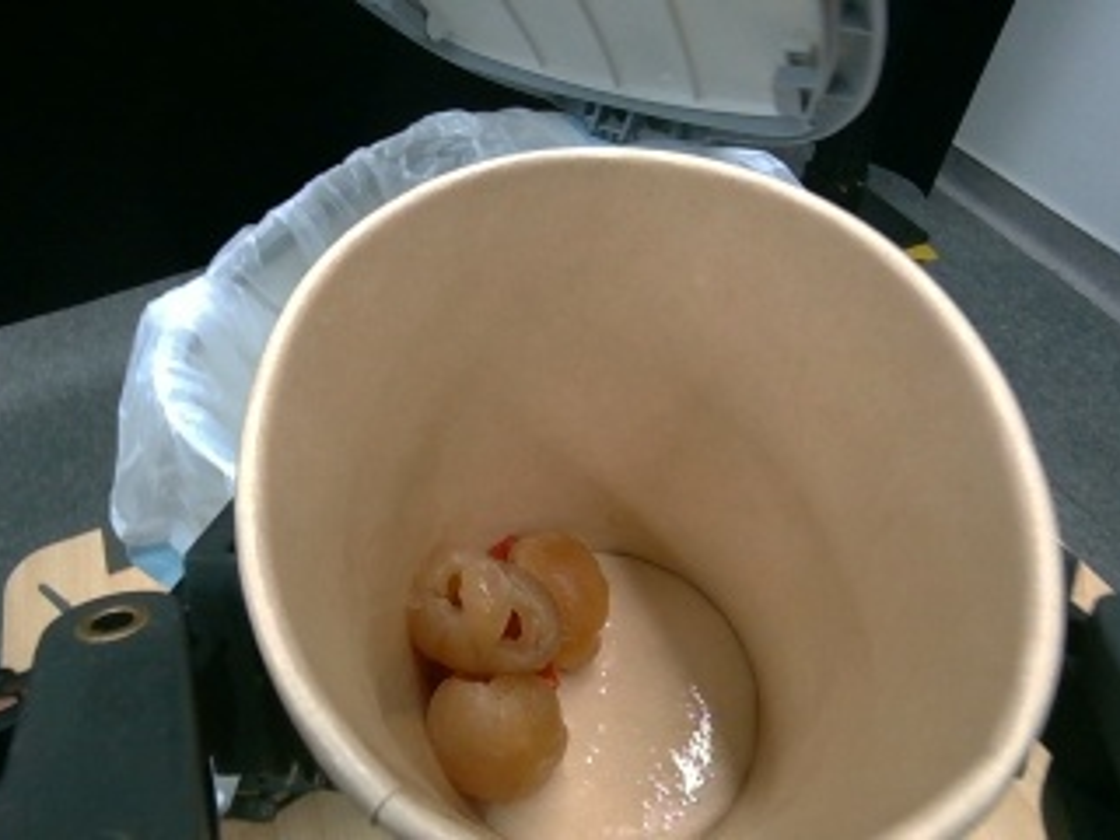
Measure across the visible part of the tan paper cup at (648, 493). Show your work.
True size ≈ 7.4 cm
Edge pixels: (239, 493), (1044, 493)
Size in the image = 1044 - 239 = 805 px
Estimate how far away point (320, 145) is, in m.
1.230
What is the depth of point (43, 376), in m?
1.526
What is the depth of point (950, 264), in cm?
151.4
